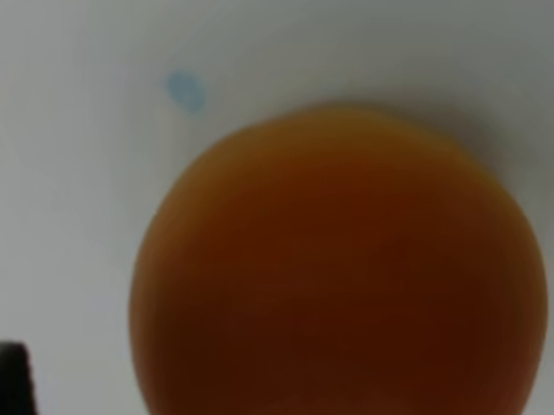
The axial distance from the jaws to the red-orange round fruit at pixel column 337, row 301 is 0.9 centimeters.
